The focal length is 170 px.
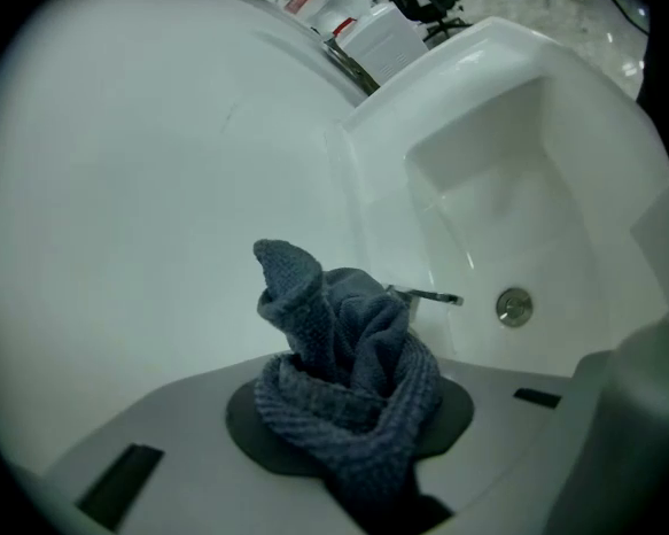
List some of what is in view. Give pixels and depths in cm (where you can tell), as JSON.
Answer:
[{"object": "chrome faucet spout", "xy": [428, 297]}, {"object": "white sink", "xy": [495, 187], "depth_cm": 23.9}, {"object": "bunched dark blue cloth", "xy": [336, 336]}, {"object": "drain", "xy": [513, 307]}]

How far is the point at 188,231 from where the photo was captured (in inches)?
5.35

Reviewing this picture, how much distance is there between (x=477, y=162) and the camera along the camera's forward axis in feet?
0.795

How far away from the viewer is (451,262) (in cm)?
24.9

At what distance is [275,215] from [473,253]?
33.1 centimetres

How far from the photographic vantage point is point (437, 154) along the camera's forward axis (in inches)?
10.04

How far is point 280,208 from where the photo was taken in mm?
216

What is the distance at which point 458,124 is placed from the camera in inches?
7.93

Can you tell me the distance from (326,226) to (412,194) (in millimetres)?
150

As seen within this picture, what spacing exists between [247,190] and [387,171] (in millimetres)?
248

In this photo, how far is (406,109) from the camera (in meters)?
0.266

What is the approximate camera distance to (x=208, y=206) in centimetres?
15.4

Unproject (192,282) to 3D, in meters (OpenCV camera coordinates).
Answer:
(-0.125, 0.014, 0.130)

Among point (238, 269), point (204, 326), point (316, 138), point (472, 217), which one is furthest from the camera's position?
point (316, 138)

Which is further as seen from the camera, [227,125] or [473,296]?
[473,296]

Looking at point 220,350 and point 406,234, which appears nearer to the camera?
point 220,350

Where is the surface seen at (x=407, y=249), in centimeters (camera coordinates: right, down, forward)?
(10.9, -2.6, 24.3)

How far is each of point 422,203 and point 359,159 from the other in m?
0.182
